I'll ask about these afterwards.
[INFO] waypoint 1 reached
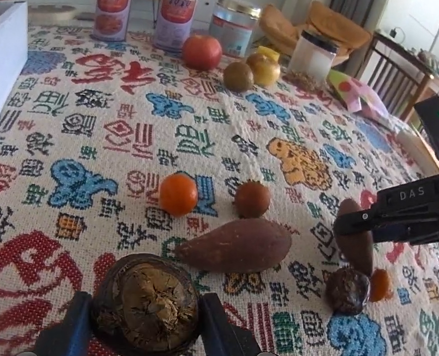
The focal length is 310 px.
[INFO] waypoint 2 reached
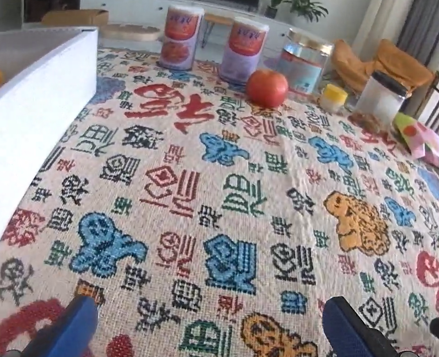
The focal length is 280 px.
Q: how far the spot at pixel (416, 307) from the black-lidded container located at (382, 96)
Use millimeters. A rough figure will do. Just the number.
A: 408
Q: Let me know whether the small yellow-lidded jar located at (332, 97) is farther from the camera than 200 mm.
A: yes
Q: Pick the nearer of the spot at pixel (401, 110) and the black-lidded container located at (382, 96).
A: black-lidded container located at (382, 96)
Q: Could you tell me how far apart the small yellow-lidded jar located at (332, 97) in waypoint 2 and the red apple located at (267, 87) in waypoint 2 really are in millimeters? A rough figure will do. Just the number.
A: 165
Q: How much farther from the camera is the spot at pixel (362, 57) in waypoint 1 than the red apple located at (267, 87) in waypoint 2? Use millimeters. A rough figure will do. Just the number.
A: 1870
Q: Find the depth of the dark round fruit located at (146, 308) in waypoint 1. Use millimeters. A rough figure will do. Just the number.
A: 87
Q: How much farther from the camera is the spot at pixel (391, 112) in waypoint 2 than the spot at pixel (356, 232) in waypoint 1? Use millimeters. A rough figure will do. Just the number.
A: 226
